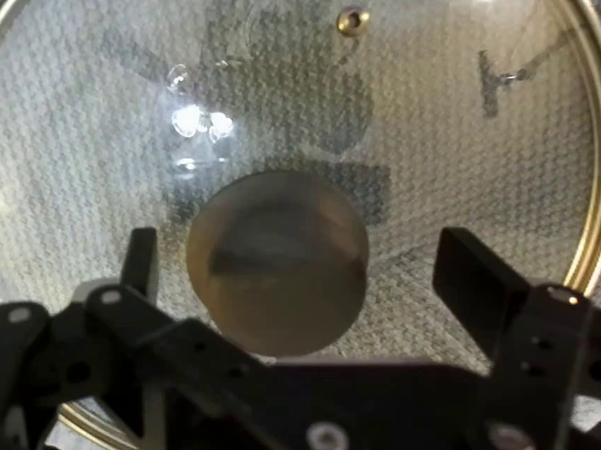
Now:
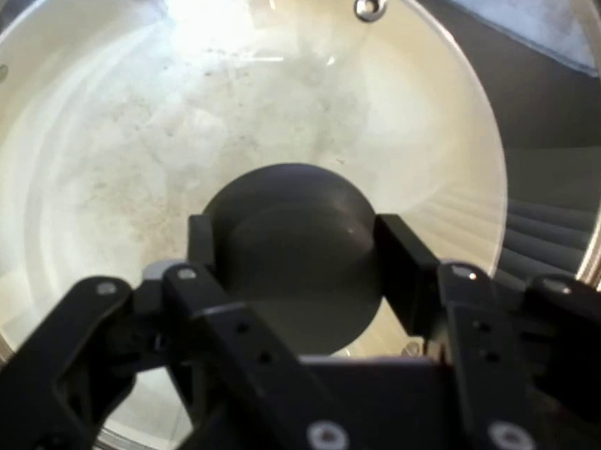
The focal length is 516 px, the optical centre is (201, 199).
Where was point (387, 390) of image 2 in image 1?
on the gripper
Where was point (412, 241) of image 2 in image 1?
on the gripper
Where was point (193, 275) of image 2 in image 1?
on the gripper
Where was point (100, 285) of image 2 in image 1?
on the gripper
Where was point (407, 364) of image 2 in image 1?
on the gripper
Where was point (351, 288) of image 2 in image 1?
moved
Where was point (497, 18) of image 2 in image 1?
out of view
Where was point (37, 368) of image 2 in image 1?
on the gripper
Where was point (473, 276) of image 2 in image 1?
on the gripper
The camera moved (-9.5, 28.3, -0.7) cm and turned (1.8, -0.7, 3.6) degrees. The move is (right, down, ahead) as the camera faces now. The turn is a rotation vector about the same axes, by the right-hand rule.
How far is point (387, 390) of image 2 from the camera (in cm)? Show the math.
Match in image 1: it moves with the camera, so can't triangulate
Depth by eye ~ 8.9 cm
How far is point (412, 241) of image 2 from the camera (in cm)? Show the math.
Match in image 1: it moves with the camera, so can't triangulate
Depth by eye ~ 14.5 cm
